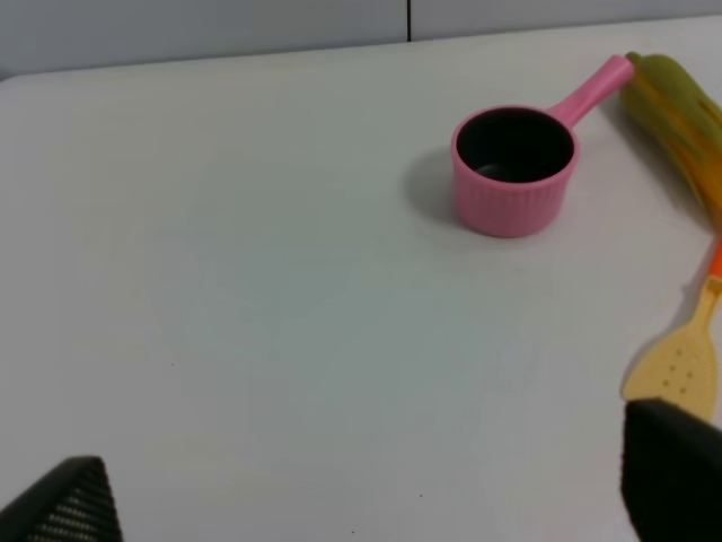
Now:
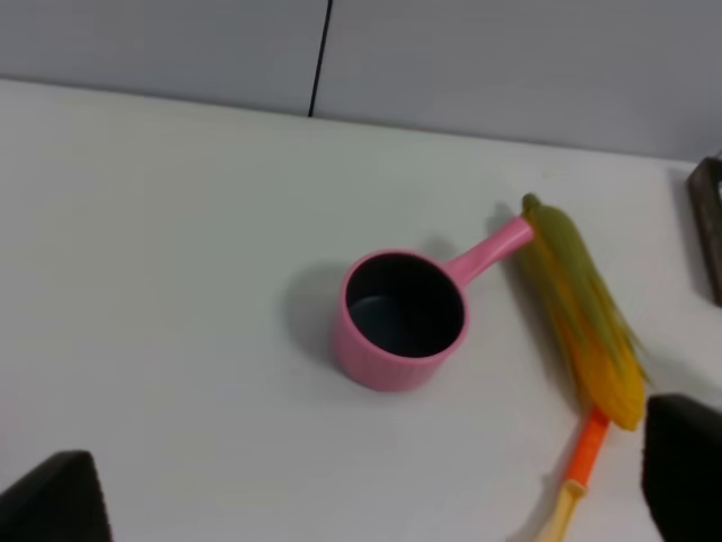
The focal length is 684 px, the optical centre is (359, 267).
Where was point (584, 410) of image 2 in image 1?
[717, 226]
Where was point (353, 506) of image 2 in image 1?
[494, 324]
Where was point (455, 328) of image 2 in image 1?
[567, 155]
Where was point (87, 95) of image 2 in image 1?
[218, 64]
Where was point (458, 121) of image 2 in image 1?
[547, 15]
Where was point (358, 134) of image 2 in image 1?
[453, 47]
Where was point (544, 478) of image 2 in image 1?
[684, 287]
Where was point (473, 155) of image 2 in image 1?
[568, 42]
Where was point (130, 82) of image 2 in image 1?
[250, 47]
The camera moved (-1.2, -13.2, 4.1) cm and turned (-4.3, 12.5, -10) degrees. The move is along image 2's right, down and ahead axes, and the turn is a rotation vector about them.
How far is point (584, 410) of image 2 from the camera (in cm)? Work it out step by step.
Match in image 1: (717, 226)
Lens distortion: small
With the camera's turn undone = (717, 226) rotated by (4.3, -12.5, 10) degrees = (551, 225)
Disparity in y = 225 - 410 = -185 px
Pixels from centre = 225 - 267 = -42 px
Depth = (focal length · move down - pixels from centre · move ahead) / disparity = (684 · (-13.2) - (-42) · 4.1) / (-185) = (-9028.8 - (-172.2)) / (-185) = -8856.6 / (-185) = 47.9 cm
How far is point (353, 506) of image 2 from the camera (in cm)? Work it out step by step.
Match in image 1: (494, 324)
Lens distortion: small
With the camera's turn undone = (494, 324) rotated by (4.3, -12.5, 10) degrees = (336, 281)
Disparity in y = 281 - 506 = -225 px
Pixels from centre = 281 - 267 = 14 px
Depth = (focal length · move down - pixels from centre · move ahead) / disparity = (684 · (-13.2) - 14 · 4.1) / (-225) = (-9028.8 - 57.4) / (-225) = -9086.2 / (-225) = 40.4 cm
